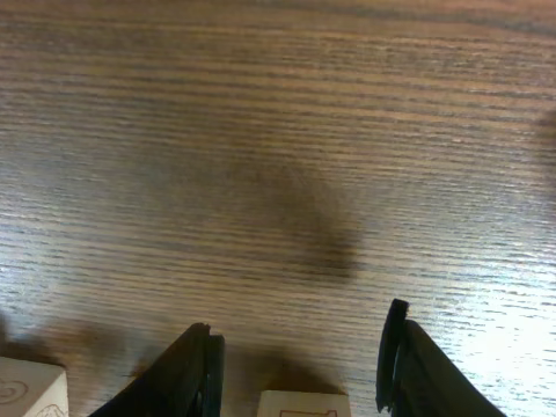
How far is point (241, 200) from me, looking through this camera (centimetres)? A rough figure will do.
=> It's about 11 centimetres away.
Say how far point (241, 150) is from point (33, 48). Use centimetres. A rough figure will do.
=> It's about 7 centimetres.
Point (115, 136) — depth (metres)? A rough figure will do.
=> Roughly 0.11 metres.
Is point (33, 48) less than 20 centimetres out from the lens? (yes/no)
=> yes
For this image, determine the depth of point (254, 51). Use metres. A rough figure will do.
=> About 0.10 metres.
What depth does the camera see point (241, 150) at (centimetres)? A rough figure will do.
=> Maybe 11 centimetres.
